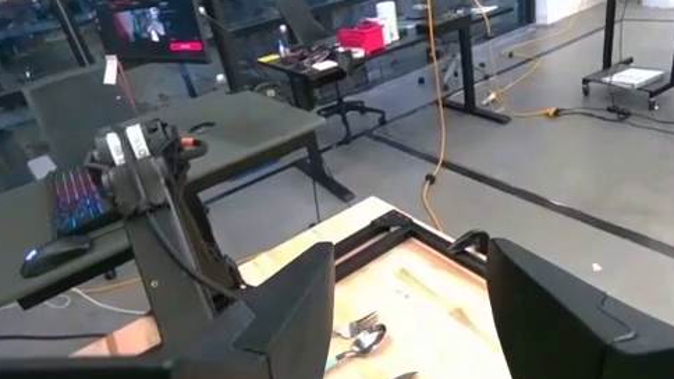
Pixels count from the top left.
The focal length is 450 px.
- What distance is the spot at pixel (183, 255) from the camera at?
a. 2.5 ft b. 0.5 ft c. 1.2 ft
- c
- Estimate how far from the lens the spot at pixel (630, 229) is.
a. 6.4 ft b. 12.2 ft
- a
- In the actual world, the spot at pixel (532, 300) is how far from the spot at pixel (600, 202)?
a. 8.0 ft b. 4.7 ft c. 2.7 ft
- a
